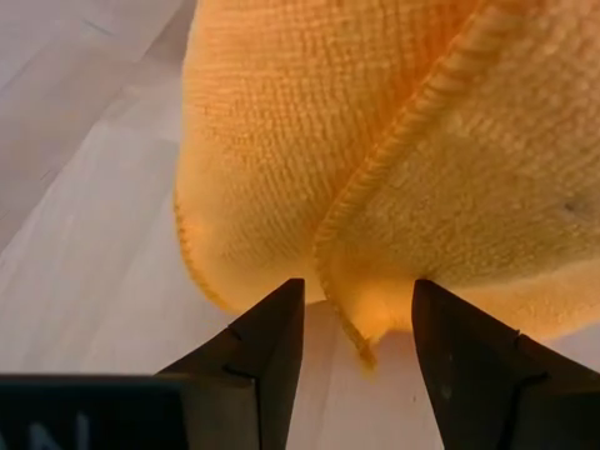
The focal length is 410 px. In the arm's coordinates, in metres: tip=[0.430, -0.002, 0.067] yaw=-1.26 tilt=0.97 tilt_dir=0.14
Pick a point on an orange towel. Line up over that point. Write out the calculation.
Orange towel: at (463, 143)
Spot straight below the gripper: (353, 308)
Gap right in the image ≈ 0.005 m
Gap up in the image ≈ 0.011 m
Image right, in the arm's axes = (cos(yaw), sin(yaw)) = (cos(-1.26), sin(-1.26)) = (0.306, -0.952)
Image up, in the arm's axes = (-sin(yaw), cos(yaw)) = (0.952, 0.306)
Move = gap right · image right + gap up · image up = 0.005 · (0.306, -0.952) + 0.011 · (0.952, 0.306) = (0.012, -0.001) m
Goal = tip + move = (0.430, -0.002) + (0.012, -0.001) = (0.442, -0.003) m
Distance to move = √(0.012² + (-0.001)²) = 0.012 m
Lined up before moving (within 0.02 m)? 0.012 < 0.02, so yes
